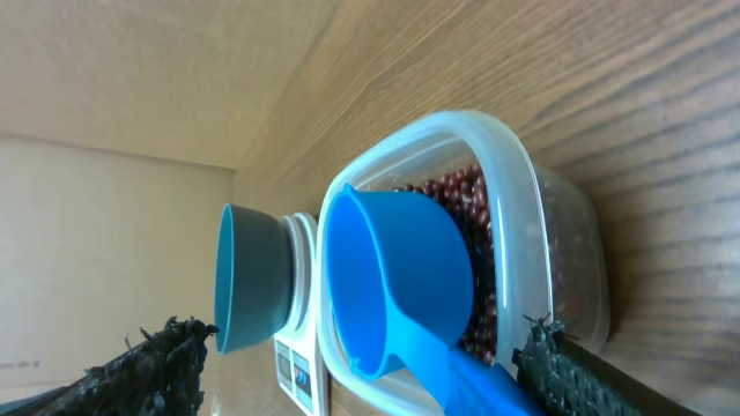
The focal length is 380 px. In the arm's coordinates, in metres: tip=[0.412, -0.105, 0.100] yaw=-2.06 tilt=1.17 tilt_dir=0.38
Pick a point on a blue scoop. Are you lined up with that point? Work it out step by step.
Blue scoop: at (399, 273)
Where the gripper would land if lowered straight down: (592, 325)
Gap right in the image ≈ -0.037 m
Gap up in the image ≈ 0.019 m
Image right, in the arm's axes = (cos(yaw), sin(yaw)) = (cos(-2.06), sin(-2.06)) = (-0.470, -0.883)
Image up, in the arm's axes = (-sin(yaw), cos(yaw)) = (0.883, -0.470)
Move = gap right × image right + gap up × image up = -0.037 × (-0.470, -0.883) + 0.019 × (0.883, -0.470) = (0.034, 0.024) m
Goal = tip + move = (0.412, -0.105) + (0.034, 0.024) = (0.446, -0.081) m
Distance to move = √(0.034² + 0.024²) = 0.042 m
Lined up (within 0.02 m)? 0.042 ≥ 0.02, so no
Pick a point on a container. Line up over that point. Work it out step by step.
Container: at (548, 253)
Where the gripper would land if lowered straight down: (592, 325)
Gap right in the image ≈ 0.020 m (measured in the arm's xy plane; from this camera angle, the point appears left of the landing spot)
Gap up in the image ≈ 0.023 m
Image right, in the arm's axes = (cos(yaw), sin(yaw)) = (cos(-2.06), sin(-2.06)) = (-0.470, -0.883)
Image up, in the arm's axes = (-sin(yaw), cos(yaw)) = (0.883, -0.470)
Move = gap right × image right + gap up × image up = 0.020 × (-0.470, -0.883) + 0.023 × (0.883, -0.470) = (0.011, -0.028) m
Goal = tip + move = (0.412, -0.105) + (0.011, -0.028) = (0.423, -0.133) m
Distance to move = √(0.011² + (-0.028)²) = 0.030 m
Lined up before moving (within 0.02 m)? 0.030 ≥ 0.02, so no
